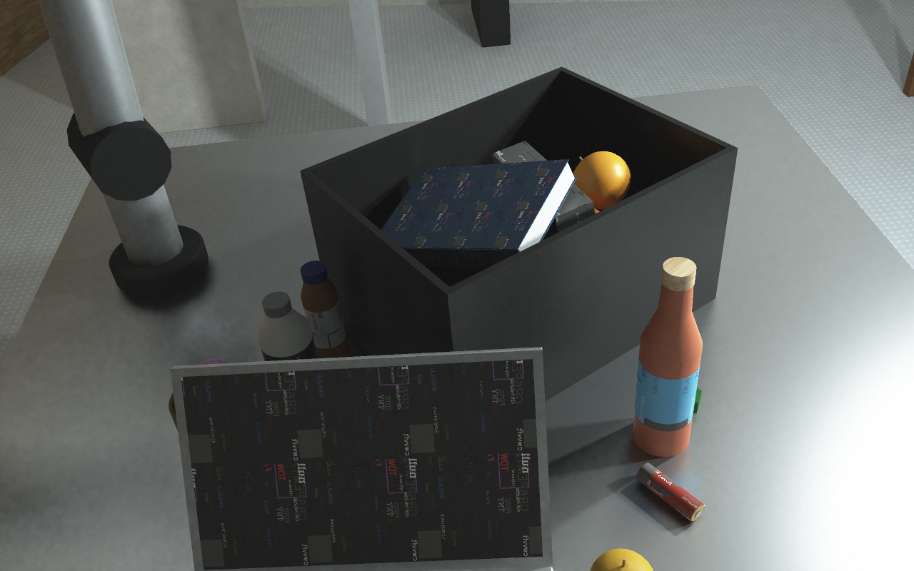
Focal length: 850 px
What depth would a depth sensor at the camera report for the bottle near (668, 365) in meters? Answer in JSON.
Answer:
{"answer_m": 0.823}
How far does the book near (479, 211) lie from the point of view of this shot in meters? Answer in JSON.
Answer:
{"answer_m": 0.951}
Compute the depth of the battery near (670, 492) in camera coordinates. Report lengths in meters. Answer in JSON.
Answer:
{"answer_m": 0.846}
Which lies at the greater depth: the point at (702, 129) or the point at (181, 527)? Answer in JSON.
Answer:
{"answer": "point at (702, 129)"}
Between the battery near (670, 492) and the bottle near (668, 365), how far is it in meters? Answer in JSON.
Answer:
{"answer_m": 0.130}
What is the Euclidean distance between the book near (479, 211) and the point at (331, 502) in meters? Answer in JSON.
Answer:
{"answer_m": 0.353}
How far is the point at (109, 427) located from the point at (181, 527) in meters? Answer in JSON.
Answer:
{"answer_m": 0.189}
